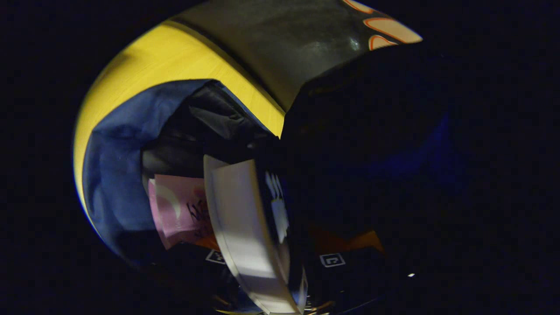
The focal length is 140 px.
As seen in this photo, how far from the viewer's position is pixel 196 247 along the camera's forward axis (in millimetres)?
64
